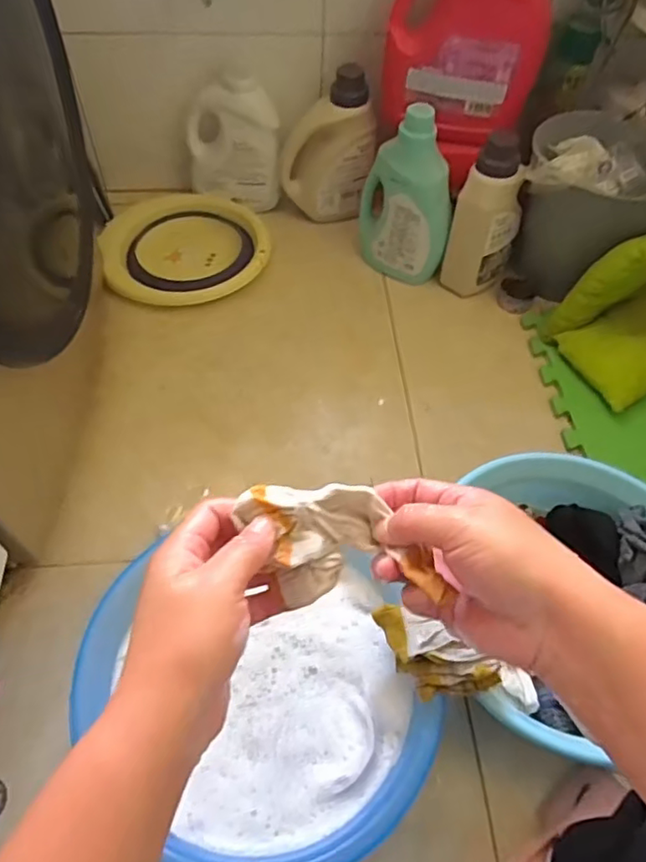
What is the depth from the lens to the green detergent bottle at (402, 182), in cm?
104.1
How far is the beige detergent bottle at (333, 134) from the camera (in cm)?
113.8
